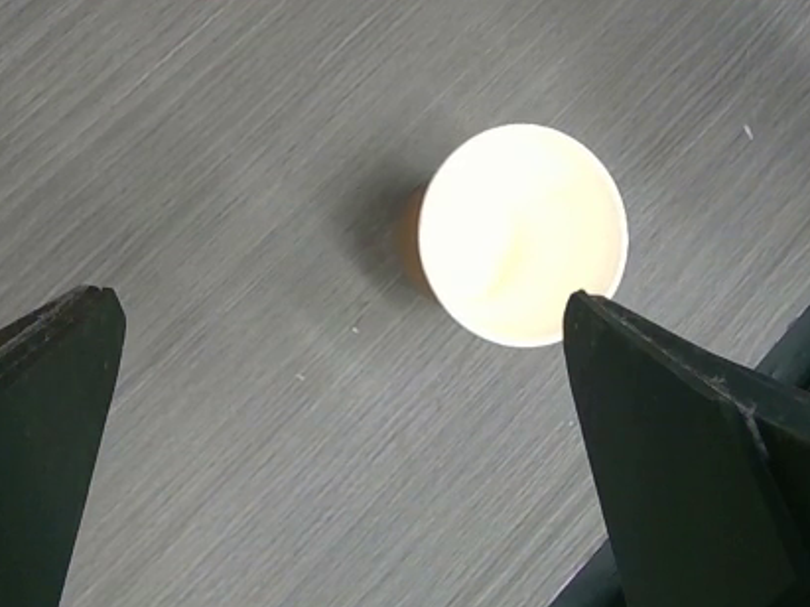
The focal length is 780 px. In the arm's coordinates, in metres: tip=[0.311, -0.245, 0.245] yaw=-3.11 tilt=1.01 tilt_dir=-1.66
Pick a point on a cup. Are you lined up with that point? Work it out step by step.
Cup: pixel (521, 227)
Spot straight below the gripper: (256, 304)
Gap right in the picture ≈ 0.110 m
Gap up in the picture ≈ 0.033 m
Picture right, in the arm's axes = (cos(yaw), sin(yaw)) = (cos(-3.11), sin(-3.11)) = (-1.000, -0.032)
Picture up, in the arm's axes = (-sin(yaw), cos(yaw)) = (0.032, -1.000)
Move = gap right × picture right + gap up × picture up = 0.110 × (-1.000, -0.032) + 0.033 × (0.032, -1.000) = (-0.109, -0.037) m
Target = tip + move = (0.311, -0.245) + (-0.109, -0.037) = (0.202, -0.282) m
Length of the move = √((-0.109)² + (-0.037)²) = 0.115 m
Lined up (within 0.02 m)? 0.115 ≥ 0.02, so no
